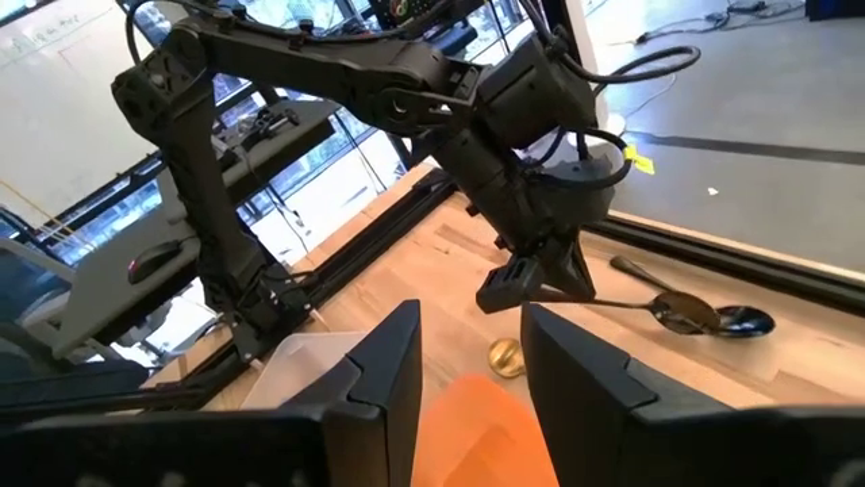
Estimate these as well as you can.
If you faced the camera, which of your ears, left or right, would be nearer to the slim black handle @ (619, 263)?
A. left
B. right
A. left
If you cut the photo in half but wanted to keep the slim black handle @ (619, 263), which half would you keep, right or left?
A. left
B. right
B. right
